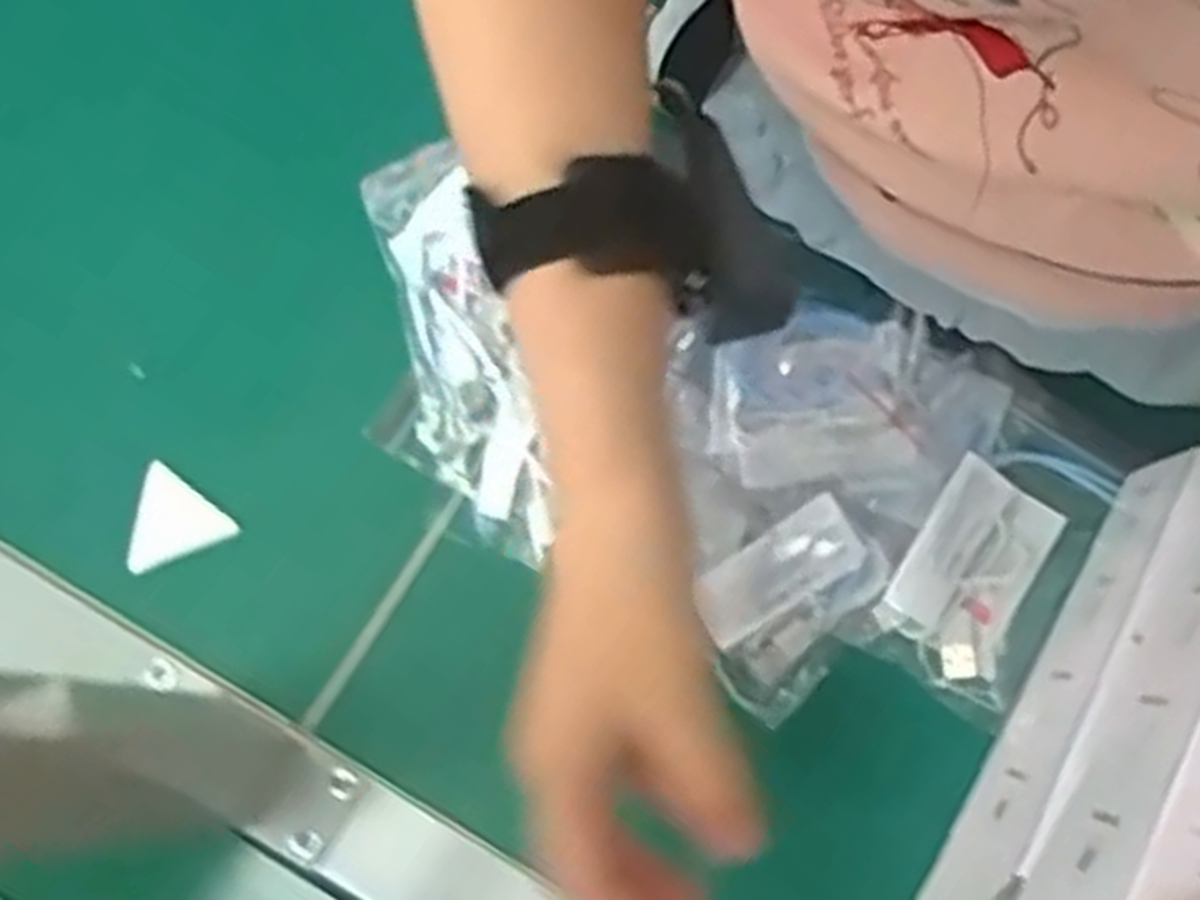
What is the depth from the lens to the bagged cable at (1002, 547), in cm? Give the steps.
Edges: (1072, 440), (923, 685)
Physical size across the view ≈ 11.5 cm
Size in pixels = √((1072 − 923)² + (685 − 440)²) = 287 px
Focal length ≈ 1290 px
Distance = focal length × physical size ÷ size in pixels = 1290 × 11.5 ÷ 287 = 51.7 cm
